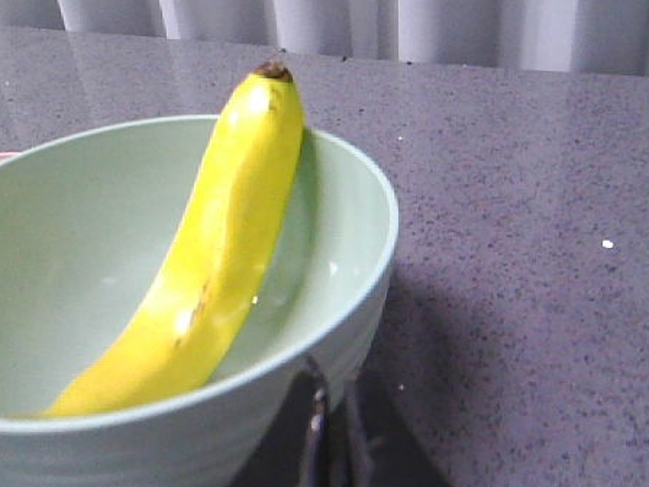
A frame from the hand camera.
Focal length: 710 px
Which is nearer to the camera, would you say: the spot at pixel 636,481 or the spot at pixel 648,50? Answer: spot at pixel 636,481
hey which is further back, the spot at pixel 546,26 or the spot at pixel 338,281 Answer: spot at pixel 546,26
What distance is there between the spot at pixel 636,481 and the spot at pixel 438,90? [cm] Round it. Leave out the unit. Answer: 39
